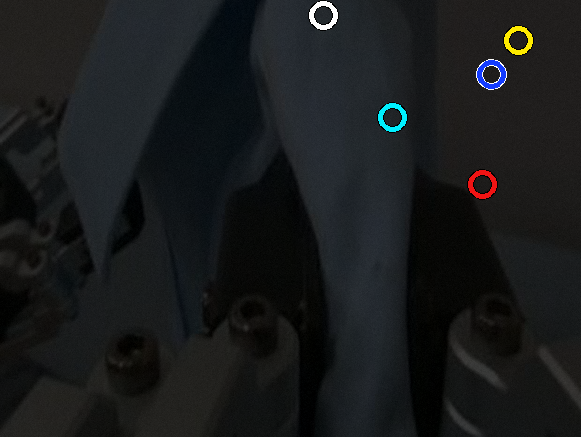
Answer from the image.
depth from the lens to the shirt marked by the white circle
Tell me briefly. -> Close to 12.3 cm.
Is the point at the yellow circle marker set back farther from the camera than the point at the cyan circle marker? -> yep
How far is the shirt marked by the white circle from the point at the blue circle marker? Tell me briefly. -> Just about 58.5 cm.
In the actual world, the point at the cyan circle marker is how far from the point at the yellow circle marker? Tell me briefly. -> About 57.4 cm apart.
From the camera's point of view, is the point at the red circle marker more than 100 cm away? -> nope
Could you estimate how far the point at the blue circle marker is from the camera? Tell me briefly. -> That's 66.1 cm.
